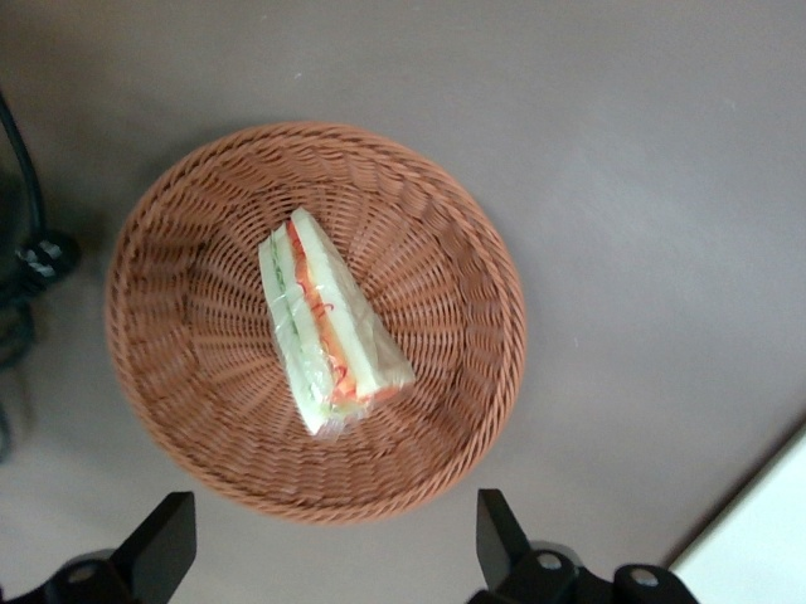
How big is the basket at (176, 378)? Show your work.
True size ≈ 29.4 cm
Edge pixels: (106, 322), (524, 322)
Size in pixels = 524 - 106 = 418 px
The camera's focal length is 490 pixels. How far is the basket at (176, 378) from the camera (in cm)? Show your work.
Depth = focal length × true size / size in pixels = 490 × 29.4 / 418 = 34.5 cm
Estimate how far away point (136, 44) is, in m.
0.344
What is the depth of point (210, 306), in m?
0.380
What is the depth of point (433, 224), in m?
0.350
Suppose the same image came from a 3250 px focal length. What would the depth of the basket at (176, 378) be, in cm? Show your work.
Depth = focal length × true size / size in pixels = 3250 × 29.4 / 418 = 228.6 cm
